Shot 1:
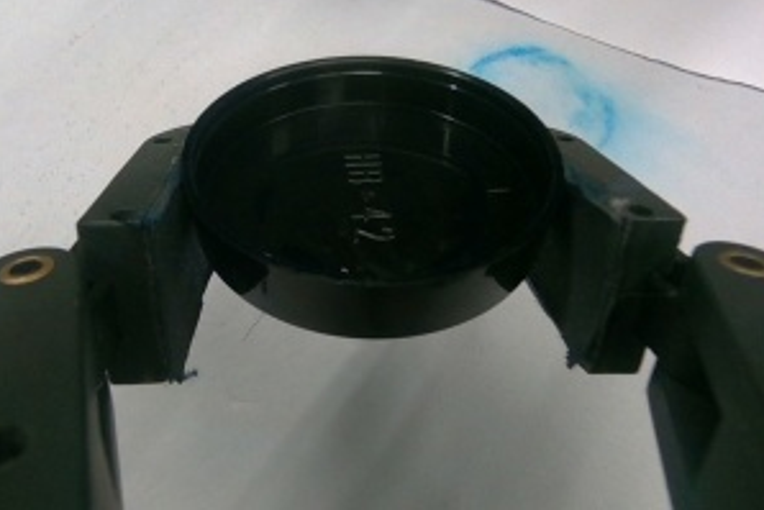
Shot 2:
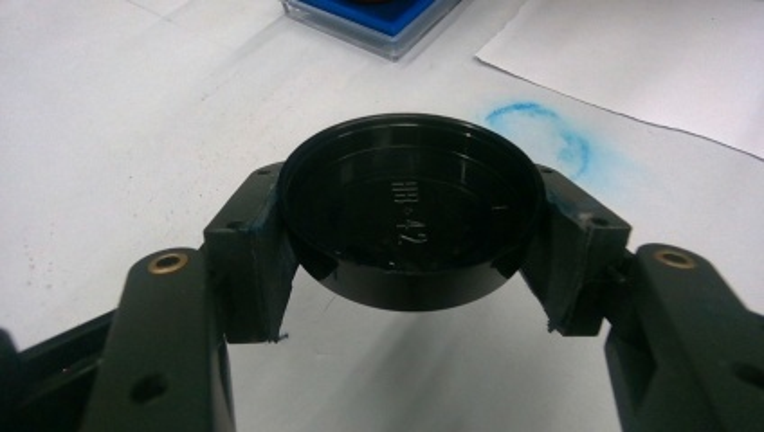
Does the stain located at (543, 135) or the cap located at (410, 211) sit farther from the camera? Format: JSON {"estimate": "stain"}
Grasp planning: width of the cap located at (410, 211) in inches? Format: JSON {"estimate_in": 2.3}
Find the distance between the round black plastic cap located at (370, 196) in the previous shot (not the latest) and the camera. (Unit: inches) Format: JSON {"estimate_in": 4.1}
